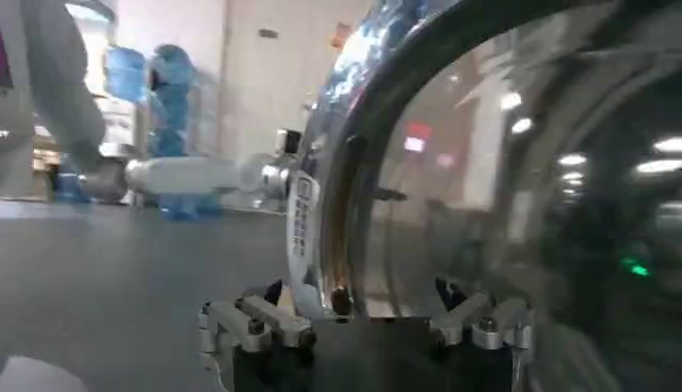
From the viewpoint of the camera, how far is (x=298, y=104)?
2518 mm
